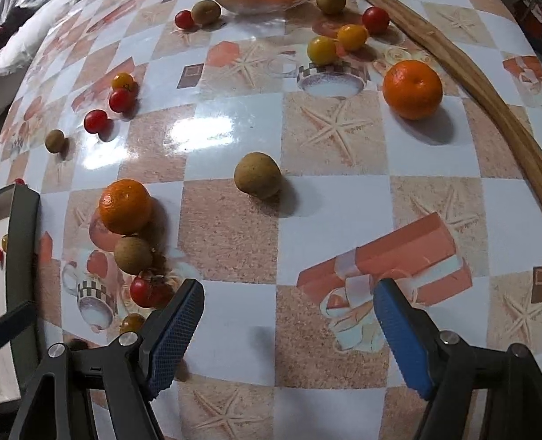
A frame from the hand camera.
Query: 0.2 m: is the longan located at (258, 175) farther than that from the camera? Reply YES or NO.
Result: NO.
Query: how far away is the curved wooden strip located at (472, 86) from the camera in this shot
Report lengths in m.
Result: Around 0.135 m.
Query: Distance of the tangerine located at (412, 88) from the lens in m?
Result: Around 0.128 m.
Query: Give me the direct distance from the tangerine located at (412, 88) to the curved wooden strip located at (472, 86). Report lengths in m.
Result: Around 0.063 m.
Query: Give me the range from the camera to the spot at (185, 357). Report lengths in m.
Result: Around 0.155 m.
